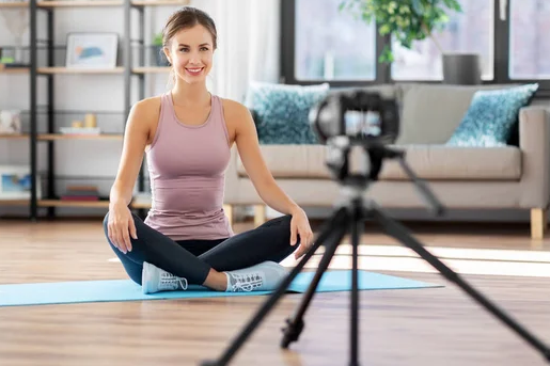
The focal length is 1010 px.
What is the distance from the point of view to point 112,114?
6002 mm

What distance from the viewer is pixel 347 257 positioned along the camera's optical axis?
390 centimetres

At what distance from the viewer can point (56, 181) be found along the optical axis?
19.9ft

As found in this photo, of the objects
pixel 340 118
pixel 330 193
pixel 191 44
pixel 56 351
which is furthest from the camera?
pixel 330 193

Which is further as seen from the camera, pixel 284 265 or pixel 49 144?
pixel 49 144

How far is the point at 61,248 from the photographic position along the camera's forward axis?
167 inches

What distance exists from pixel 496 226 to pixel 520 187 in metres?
0.67

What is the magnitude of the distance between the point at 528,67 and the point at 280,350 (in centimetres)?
410

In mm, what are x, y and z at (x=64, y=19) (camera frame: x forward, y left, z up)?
(5998, 1252, 972)

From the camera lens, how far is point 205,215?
9.46 feet

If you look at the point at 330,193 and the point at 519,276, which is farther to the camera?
the point at 330,193

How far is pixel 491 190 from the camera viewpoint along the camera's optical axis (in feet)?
15.7

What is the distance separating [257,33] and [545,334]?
12.5 ft

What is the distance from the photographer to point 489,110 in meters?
5.06

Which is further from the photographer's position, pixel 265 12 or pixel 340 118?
pixel 265 12

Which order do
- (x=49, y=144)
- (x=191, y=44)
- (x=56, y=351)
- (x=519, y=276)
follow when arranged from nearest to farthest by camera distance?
1. (x=56, y=351)
2. (x=191, y=44)
3. (x=519, y=276)
4. (x=49, y=144)

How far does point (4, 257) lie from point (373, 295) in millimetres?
1637

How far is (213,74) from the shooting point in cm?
582

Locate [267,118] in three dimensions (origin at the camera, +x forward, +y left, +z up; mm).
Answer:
(5282, 39, 335)

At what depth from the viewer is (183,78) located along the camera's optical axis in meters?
2.77

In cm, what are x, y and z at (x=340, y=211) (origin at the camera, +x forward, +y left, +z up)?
(162, -10, -5)

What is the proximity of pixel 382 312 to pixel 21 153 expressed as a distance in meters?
3.99

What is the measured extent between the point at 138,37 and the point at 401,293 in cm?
351
